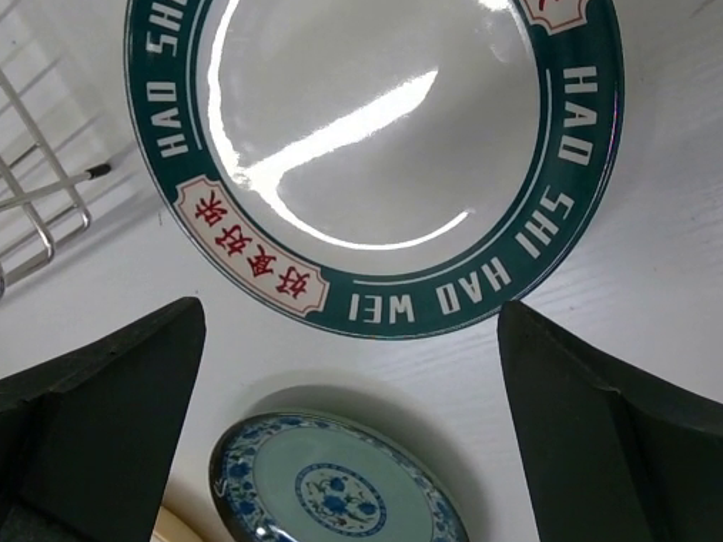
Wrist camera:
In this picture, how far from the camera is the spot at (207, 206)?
24 cm.
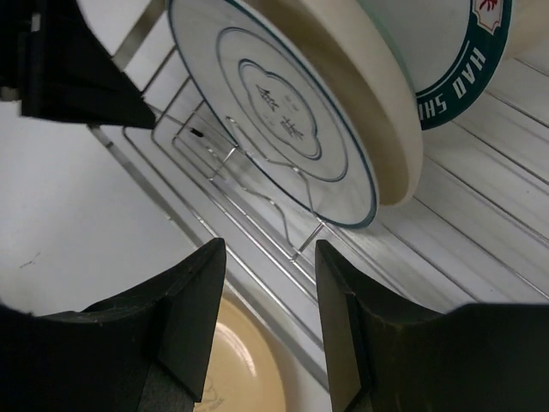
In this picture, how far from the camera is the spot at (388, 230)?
28 cm.
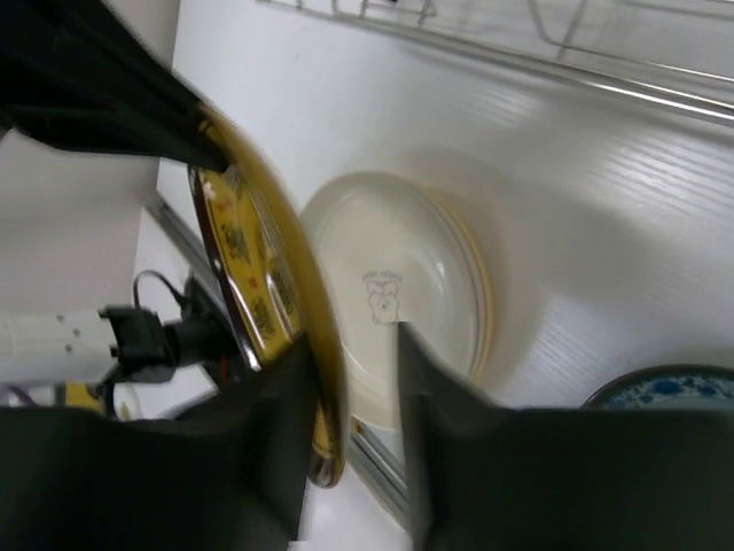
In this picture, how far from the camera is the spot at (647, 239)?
25 cm.
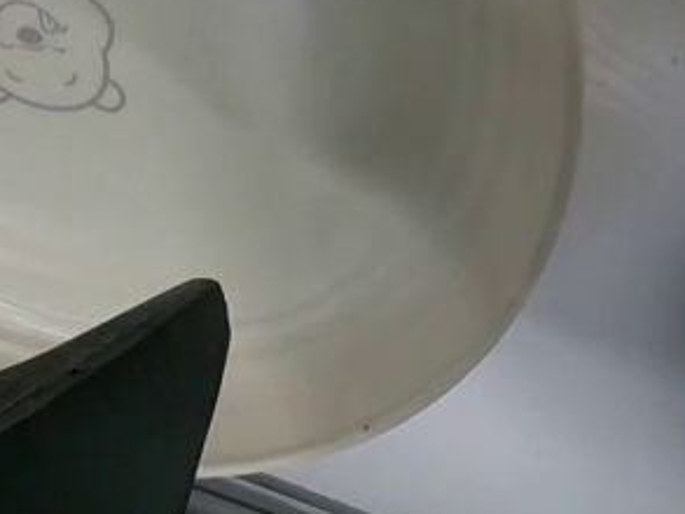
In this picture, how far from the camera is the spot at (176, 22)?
17 cm.
